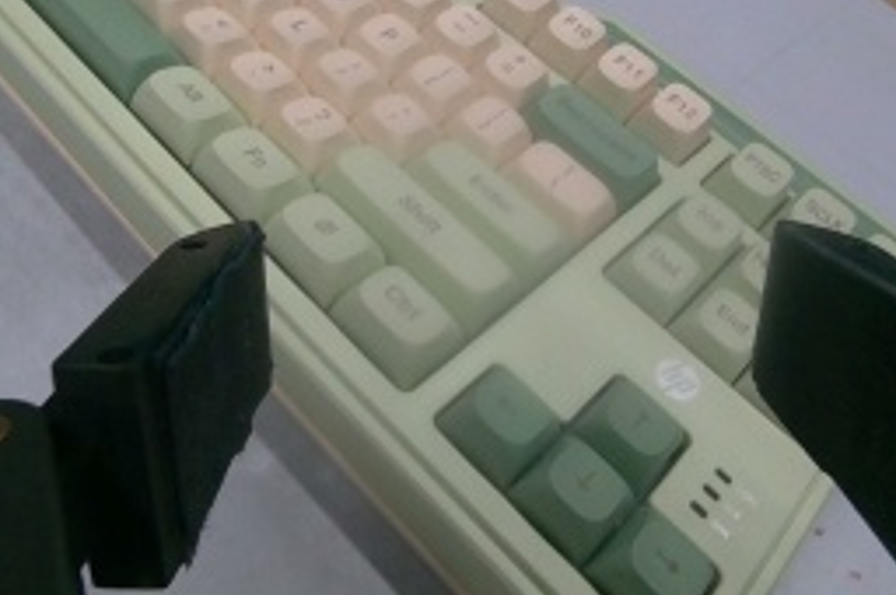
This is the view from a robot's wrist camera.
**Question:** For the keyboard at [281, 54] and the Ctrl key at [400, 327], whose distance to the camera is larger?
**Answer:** My answer is the keyboard.

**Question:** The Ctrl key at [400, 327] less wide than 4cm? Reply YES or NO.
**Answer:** YES

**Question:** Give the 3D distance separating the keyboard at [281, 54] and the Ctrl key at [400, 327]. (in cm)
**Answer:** About 8.5cm apart.

